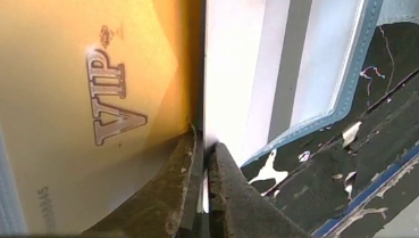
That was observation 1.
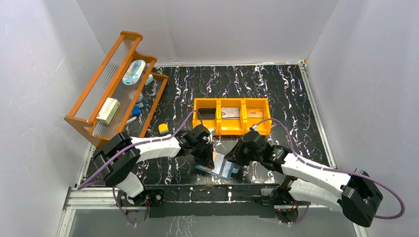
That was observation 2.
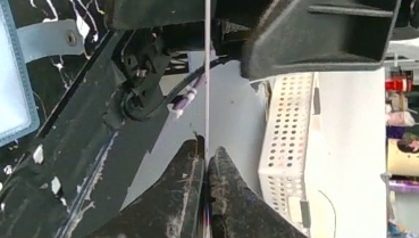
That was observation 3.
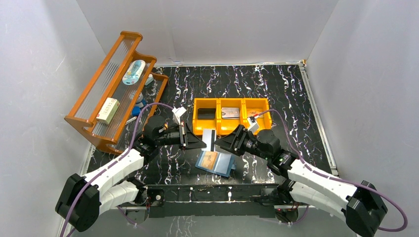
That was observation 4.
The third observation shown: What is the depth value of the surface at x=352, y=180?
223.2 centimeters

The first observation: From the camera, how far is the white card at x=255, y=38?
14.0 centimeters

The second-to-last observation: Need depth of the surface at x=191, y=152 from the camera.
13.0 centimeters

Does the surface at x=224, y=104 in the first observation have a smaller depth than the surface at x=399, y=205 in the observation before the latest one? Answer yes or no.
yes

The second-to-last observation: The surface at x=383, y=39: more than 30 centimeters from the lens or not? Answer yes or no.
no

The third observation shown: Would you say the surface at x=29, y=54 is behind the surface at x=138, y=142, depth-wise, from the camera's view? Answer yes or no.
no

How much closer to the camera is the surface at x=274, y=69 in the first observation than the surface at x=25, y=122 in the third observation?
15.9 centimeters

